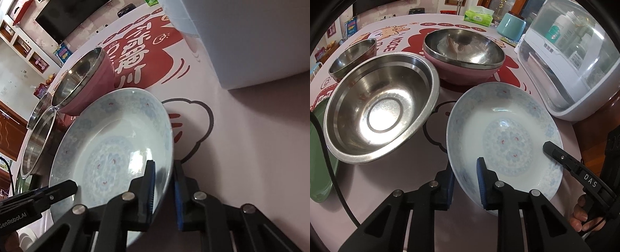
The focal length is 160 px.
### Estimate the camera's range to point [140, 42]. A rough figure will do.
It's 33cm away.

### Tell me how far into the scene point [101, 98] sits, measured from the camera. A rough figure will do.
Approximately 20cm.

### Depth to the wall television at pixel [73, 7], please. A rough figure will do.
It's 147cm away.

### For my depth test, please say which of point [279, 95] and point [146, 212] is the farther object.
Probably point [279, 95].

